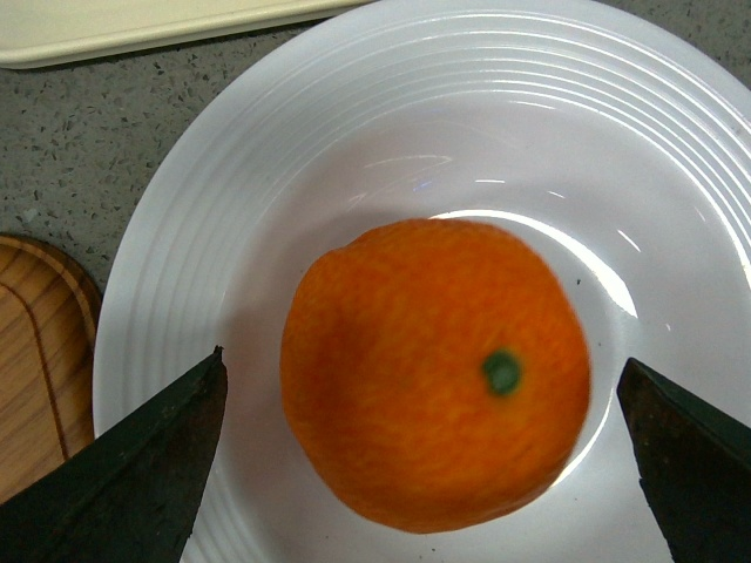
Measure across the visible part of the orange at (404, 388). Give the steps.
Physical span ≈ 6.4 cm
Opposite edges: (298, 441), (569, 306)
Apparent span = sqrt((569 - 298)^2 + (441 - 306)^2) = 303 px
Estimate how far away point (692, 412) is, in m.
0.081
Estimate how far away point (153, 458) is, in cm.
7.2
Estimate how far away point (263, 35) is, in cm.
16.2
